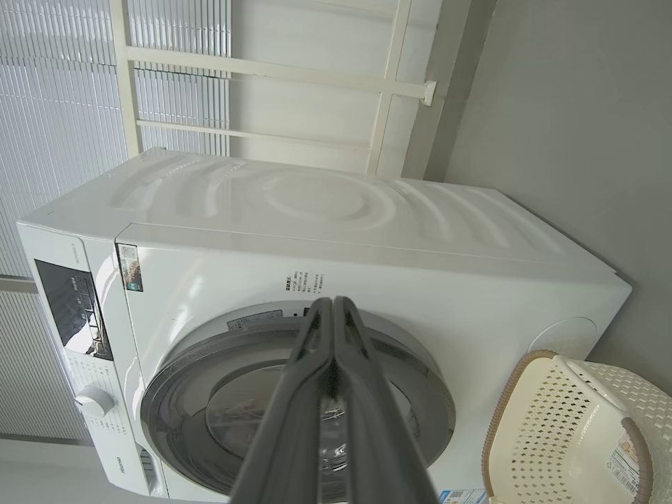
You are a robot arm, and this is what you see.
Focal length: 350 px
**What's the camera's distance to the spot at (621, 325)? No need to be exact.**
About 54 cm.

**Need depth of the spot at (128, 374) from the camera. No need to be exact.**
About 50 cm.

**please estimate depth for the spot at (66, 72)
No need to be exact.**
About 118 cm.

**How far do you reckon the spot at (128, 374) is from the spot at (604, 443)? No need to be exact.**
About 76 cm.

